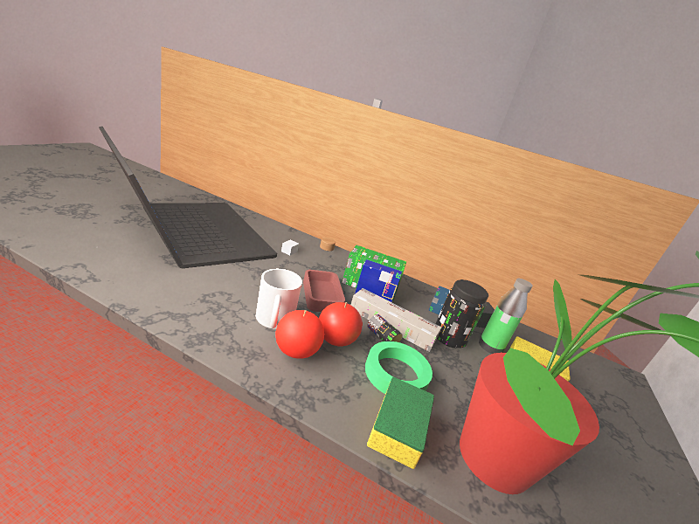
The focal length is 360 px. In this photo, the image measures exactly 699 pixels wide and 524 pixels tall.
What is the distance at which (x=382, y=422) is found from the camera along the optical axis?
17.89 inches

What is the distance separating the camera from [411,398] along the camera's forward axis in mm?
503

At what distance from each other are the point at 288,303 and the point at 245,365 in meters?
0.12

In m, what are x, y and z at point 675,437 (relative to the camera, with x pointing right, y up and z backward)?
(0.569, -0.305, -0.625)

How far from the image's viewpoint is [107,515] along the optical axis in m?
1.06

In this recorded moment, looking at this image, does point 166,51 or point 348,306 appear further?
point 166,51

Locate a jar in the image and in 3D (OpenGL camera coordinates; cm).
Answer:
(460,313), at (20.6, -9.4, -66.3)

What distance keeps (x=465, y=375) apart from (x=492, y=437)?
0.22 meters

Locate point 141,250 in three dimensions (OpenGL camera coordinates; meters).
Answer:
(-0.431, 0.024, -0.745)

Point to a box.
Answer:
[397,319]

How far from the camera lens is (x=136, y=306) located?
591 mm

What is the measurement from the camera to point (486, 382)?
435 mm

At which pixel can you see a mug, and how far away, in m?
(277, 296), 0.587 m

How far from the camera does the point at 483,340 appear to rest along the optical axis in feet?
2.37

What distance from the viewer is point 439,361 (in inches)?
25.81

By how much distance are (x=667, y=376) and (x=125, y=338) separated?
192.7 cm

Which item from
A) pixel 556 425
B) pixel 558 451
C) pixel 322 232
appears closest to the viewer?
pixel 556 425

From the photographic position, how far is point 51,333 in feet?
5.21

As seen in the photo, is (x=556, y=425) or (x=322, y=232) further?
(x=322, y=232)

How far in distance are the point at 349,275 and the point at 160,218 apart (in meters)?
0.48
